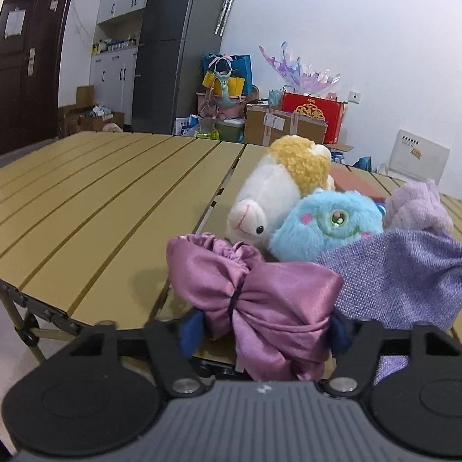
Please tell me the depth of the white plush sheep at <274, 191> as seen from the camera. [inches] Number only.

8.2

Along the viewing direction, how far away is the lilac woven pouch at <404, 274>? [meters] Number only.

0.162

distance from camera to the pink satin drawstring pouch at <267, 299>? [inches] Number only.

4.8

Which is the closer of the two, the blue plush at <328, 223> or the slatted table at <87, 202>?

blue plush

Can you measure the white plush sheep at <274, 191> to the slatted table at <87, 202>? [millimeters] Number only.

228

